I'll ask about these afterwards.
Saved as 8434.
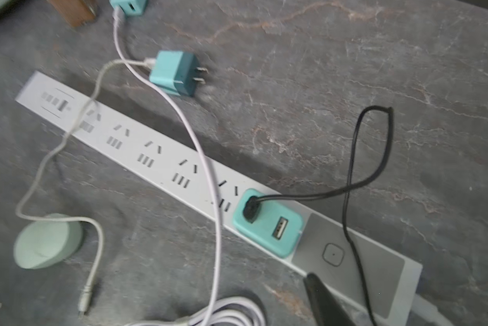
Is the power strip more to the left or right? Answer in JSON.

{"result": "left"}

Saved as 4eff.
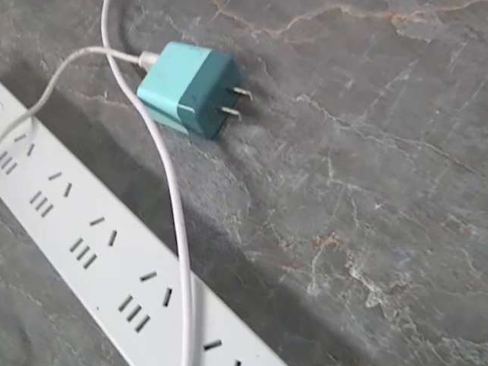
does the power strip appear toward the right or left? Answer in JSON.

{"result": "left"}

